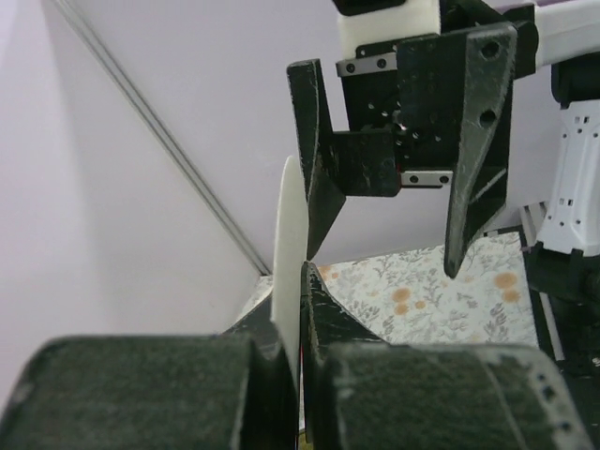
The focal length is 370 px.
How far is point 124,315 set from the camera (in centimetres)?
77.2

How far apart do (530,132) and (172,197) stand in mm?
822

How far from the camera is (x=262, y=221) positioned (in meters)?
1.057

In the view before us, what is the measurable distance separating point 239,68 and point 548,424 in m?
0.869

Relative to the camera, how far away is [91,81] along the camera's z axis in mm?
820

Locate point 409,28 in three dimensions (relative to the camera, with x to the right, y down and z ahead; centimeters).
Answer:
(6.4, -12.2, 22.5)

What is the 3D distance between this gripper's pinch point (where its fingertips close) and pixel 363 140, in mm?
133

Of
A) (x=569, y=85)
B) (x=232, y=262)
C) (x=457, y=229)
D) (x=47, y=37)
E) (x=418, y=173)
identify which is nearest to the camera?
(x=457, y=229)

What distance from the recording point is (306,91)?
0.229 metres

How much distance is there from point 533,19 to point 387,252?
28.41 inches

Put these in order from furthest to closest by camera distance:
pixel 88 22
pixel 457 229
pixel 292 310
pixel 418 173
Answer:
pixel 88 22
pixel 418 173
pixel 457 229
pixel 292 310

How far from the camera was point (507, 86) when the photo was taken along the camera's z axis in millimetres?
184

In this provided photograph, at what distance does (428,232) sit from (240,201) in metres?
0.512

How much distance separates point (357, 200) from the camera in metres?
0.918

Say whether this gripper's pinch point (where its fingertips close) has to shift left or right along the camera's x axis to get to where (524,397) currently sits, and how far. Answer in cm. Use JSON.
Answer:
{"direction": "right", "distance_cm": 2.0}

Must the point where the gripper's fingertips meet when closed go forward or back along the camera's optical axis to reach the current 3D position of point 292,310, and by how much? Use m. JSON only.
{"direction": "back", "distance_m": 0.053}

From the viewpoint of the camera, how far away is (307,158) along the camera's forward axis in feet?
0.753

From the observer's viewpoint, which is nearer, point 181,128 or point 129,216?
point 129,216

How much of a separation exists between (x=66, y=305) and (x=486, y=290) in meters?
0.790

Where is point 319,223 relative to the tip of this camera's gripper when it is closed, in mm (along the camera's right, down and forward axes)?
(11, -21, 83)

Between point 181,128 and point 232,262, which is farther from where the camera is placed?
point 232,262

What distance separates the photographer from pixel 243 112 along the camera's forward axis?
2.834ft

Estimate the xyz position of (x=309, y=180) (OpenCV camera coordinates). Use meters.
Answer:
(0.003, -0.028, 0.224)

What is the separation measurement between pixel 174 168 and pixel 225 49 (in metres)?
0.340

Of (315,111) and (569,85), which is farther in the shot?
(569,85)

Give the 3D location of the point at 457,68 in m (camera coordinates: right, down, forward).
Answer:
(0.085, -0.088, 0.205)

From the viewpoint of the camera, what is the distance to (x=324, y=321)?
88 mm
